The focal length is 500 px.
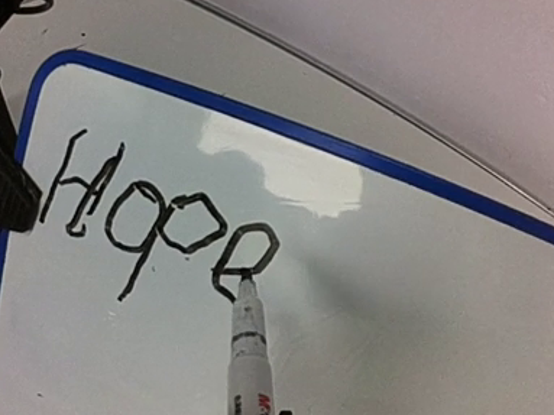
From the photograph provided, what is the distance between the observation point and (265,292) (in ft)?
0.600

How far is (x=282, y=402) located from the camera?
18.7 centimetres

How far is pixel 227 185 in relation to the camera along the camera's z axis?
18.0cm

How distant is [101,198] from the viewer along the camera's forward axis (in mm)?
192

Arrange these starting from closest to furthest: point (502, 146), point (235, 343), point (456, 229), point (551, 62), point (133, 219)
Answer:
point (235, 343) < point (456, 229) < point (133, 219) < point (551, 62) < point (502, 146)

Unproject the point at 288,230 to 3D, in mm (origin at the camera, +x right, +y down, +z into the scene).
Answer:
(4, 8, 178)

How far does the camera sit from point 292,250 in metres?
0.178

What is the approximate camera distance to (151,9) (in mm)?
607

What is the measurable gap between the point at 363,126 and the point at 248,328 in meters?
0.431

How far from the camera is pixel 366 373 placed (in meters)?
0.179

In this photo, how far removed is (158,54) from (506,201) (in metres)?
0.414

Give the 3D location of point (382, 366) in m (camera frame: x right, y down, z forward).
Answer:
(0.040, 0.059, 0.177)

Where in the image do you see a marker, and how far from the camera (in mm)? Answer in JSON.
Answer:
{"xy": [249, 341], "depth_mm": 115}

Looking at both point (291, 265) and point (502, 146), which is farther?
point (502, 146)

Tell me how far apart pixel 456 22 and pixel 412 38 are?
0.190 feet

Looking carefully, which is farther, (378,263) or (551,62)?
(551,62)

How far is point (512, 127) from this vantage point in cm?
50.7

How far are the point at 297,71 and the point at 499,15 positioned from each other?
0.793ft
